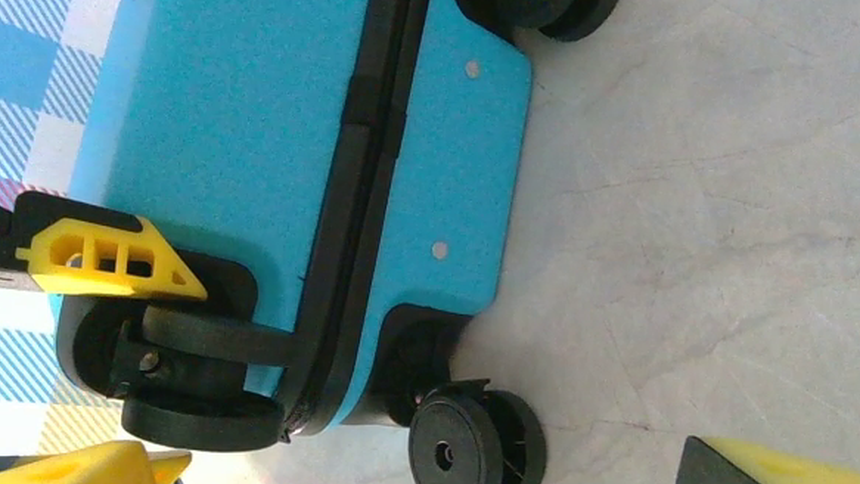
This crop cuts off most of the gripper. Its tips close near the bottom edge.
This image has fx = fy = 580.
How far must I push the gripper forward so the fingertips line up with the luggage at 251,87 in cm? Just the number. 18.6
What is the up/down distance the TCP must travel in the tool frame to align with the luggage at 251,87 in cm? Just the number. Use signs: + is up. 2.6
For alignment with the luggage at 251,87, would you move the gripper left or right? left
